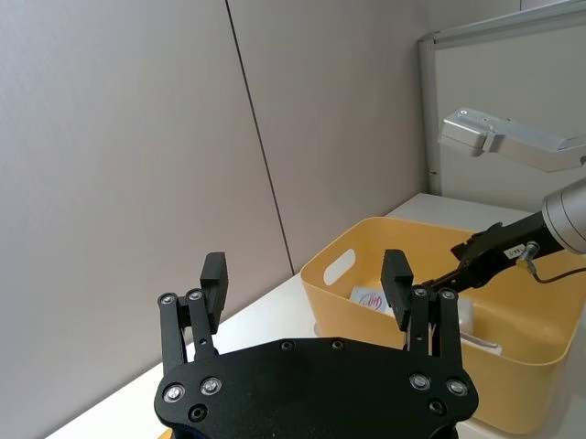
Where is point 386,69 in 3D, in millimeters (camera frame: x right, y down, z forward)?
(200, -318, 755)

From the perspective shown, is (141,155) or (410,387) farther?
(141,155)

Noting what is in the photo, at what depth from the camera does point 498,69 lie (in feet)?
2.33

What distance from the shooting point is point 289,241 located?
0.68 meters

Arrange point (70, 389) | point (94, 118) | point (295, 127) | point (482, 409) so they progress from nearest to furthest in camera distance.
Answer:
1. point (482, 409)
2. point (94, 118)
3. point (70, 389)
4. point (295, 127)

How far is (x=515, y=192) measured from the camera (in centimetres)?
79.2

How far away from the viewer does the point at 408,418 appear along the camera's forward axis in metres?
0.10

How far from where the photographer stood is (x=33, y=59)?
364mm

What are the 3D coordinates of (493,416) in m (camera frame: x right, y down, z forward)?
(0.198, 0.194, 0.352)

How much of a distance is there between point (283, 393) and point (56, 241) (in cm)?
40.9

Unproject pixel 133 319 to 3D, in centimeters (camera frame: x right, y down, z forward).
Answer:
(-22.1, 13.8, 49.8)

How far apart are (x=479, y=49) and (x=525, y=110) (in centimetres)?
15.3

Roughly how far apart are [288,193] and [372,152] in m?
0.25

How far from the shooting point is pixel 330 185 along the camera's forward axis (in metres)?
0.72

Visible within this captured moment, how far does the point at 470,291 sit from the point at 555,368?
0.754 ft

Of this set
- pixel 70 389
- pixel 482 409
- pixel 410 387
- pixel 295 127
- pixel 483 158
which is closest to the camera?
pixel 410 387

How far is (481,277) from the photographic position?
0.37 meters

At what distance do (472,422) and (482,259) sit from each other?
0.579 feet

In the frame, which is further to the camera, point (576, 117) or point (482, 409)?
point (576, 117)

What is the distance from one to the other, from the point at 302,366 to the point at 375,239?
0.50 m

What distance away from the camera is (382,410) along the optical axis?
100 millimetres

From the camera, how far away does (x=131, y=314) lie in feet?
1.62

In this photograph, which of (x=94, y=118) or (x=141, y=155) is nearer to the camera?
(x=94, y=118)
